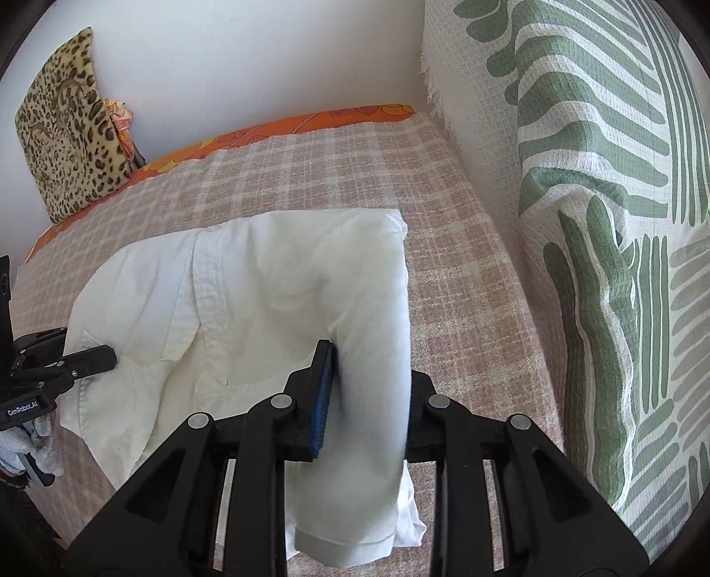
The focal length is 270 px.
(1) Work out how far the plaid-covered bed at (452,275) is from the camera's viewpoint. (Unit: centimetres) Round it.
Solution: 19
